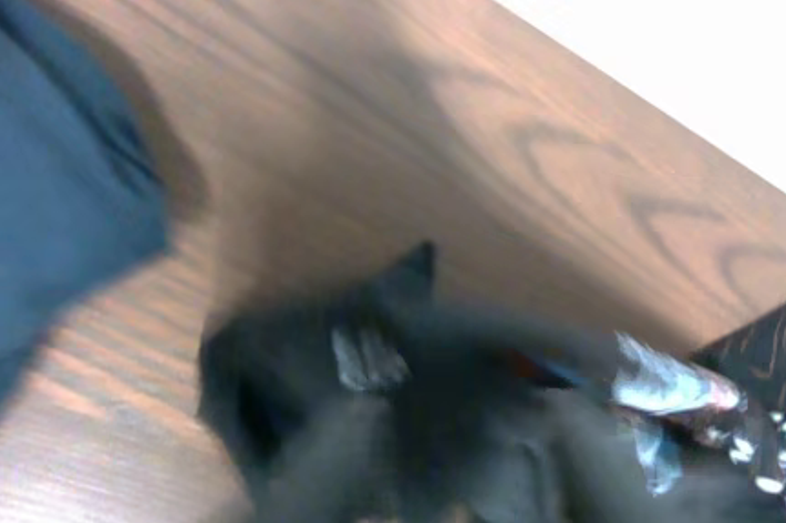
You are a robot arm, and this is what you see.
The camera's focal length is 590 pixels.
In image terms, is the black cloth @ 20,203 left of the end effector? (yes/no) Yes
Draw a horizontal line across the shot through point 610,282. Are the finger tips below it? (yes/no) Yes
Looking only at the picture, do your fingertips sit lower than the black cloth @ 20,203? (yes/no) Yes
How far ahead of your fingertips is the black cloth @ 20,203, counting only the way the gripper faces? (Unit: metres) 0.120
